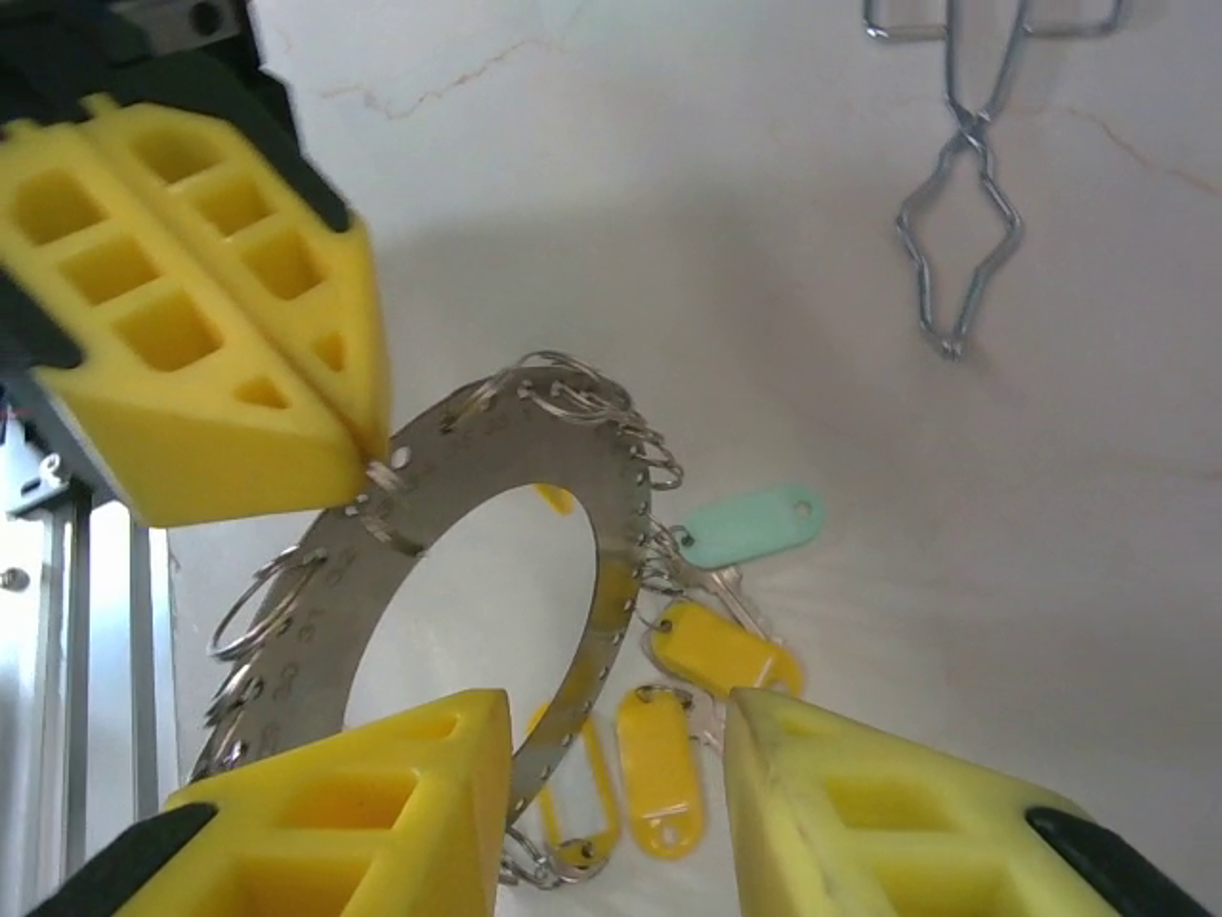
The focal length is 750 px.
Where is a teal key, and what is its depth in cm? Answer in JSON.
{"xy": [760, 524], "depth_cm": 25.0}
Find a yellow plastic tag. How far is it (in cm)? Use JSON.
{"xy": [701, 648], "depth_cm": 23.2}
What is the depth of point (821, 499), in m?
0.248
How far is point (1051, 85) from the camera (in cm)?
30.0
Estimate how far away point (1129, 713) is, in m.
0.199
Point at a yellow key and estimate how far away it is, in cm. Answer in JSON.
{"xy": [587, 851], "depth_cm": 21.8}
